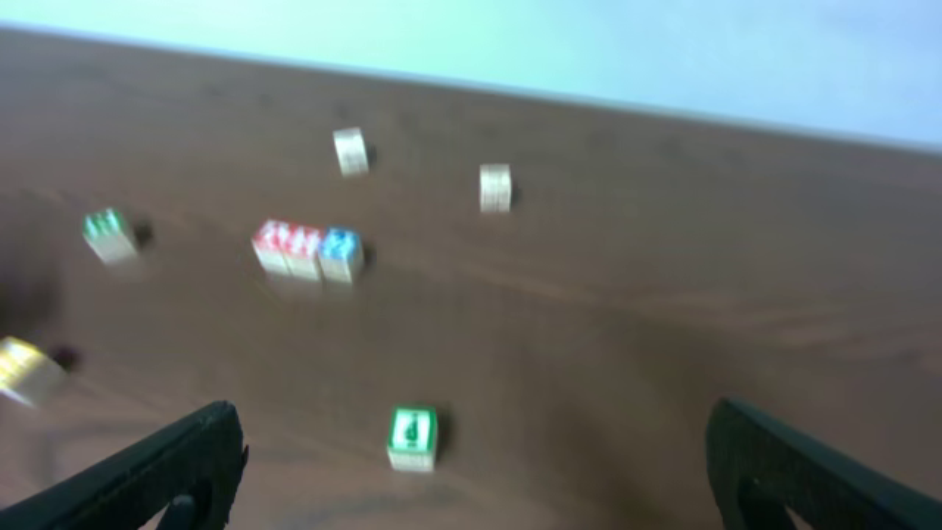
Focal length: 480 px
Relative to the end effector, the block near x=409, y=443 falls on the left.
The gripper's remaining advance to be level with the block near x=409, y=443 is 160 millimeters.
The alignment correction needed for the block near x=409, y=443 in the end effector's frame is 38 millimeters left and 163 millimeters down.
